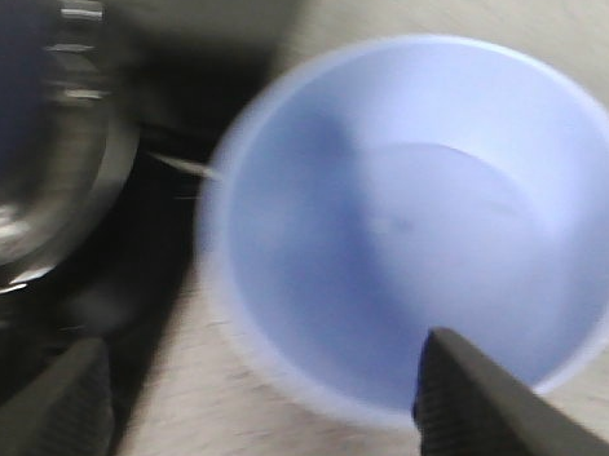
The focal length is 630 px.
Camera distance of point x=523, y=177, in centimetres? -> ~25.8 centimetres
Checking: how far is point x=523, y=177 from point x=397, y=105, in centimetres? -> ~5.8 centimetres
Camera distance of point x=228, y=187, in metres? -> ~0.255 metres
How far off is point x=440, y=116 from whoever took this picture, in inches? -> ~10.5 inches
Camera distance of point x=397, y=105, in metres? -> ~0.267 metres
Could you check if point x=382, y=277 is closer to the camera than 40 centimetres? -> yes
